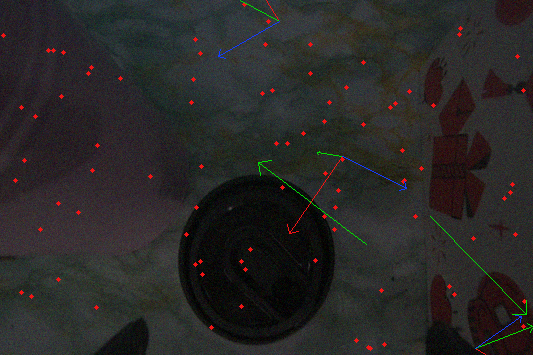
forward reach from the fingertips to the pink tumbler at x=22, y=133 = 0.015 m.
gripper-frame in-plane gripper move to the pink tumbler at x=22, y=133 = Left by 0.073 m / up by 0.060 m.
